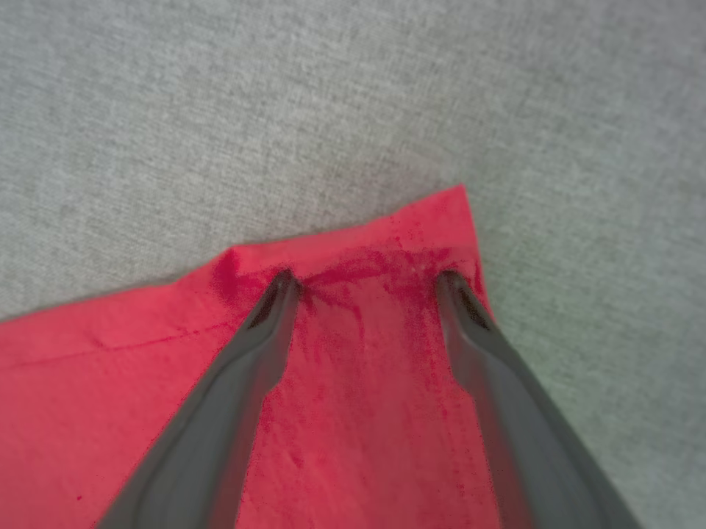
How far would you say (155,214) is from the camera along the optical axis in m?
0.096

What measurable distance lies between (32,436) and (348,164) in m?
0.140

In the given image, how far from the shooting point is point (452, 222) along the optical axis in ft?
0.291

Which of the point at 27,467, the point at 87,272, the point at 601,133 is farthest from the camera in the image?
the point at 27,467

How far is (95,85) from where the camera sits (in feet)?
0.292

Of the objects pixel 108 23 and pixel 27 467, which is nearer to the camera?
pixel 108 23

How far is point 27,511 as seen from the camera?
0.128 meters

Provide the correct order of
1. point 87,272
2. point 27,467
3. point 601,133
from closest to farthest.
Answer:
point 601,133
point 87,272
point 27,467

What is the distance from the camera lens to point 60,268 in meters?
0.103

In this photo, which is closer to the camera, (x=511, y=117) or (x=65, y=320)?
(x=511, y=117)

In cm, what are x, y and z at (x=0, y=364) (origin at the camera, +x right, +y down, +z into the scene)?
(-11.4, 3.2, 11.4)

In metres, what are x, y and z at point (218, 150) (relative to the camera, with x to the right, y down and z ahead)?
(-0.034, -0.029, 0.090)

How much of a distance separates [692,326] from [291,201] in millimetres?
113

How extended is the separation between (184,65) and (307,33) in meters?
0.031

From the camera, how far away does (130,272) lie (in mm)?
102

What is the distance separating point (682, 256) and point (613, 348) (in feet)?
0.097

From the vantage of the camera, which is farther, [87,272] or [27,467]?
[27,467]

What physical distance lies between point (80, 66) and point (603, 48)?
0.126 m

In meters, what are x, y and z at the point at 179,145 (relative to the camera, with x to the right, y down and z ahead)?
(-0.044, -0.030, 0.091)

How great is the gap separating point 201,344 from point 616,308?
115 mm

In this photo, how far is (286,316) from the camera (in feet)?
0.290

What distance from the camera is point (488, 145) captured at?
8.5 centimetres

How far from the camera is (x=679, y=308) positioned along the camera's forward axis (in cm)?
9.1
